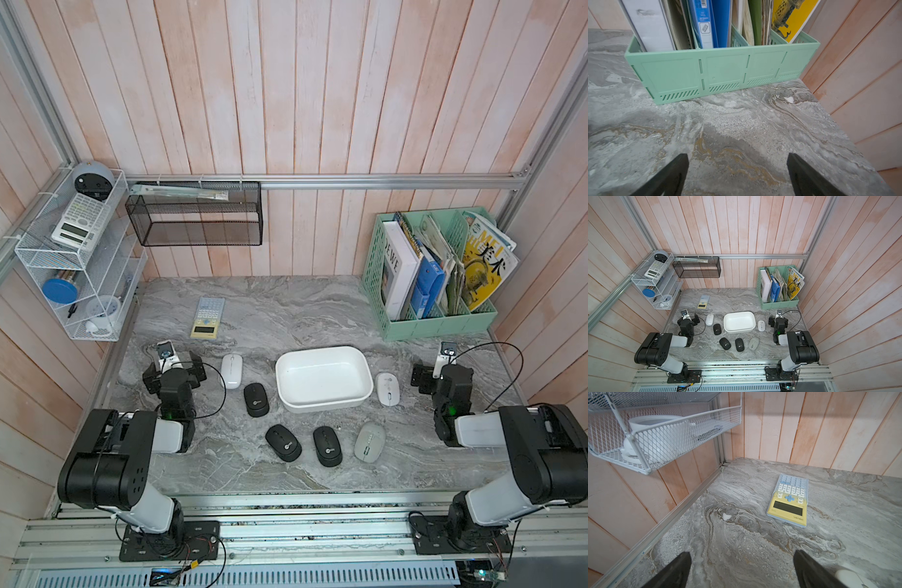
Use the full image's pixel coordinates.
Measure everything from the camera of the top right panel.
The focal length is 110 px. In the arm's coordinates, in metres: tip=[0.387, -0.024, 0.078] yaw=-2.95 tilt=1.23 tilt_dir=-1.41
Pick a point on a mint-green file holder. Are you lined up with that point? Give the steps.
Mint-green file holder: at (724, 71)
Going straight down, the gripper lands at: (733, 175)
Offset right in the picture: about -0.026 m
Offset up in the picture: about 0.131 m
Picture right, in the arm's axes = (cos(yaw), sin(yaw)) = (cos(-2.95), sin(-2.95)) = (-0.982, -0.190)
Picture up, in the arm's axes = (-sin(yaw), cos(yaw)) = (0.190, -0.982)
Move = offset right * picture right + offset up * picture up = -0.026 * (-0.982, -0.190) + 0.131 * (0.190, -0.982) = (0.050, -0.124) m
Target = tip + move = (0.387, -0.024) + (0.050, -0.124) = (0.437, -0.148) m
Length of the move = sqrt(0.050^2 + (-0.124)^2) = 0.134 m
Lined up (within 0.02 m)? 0.134 >= 0.02, so no
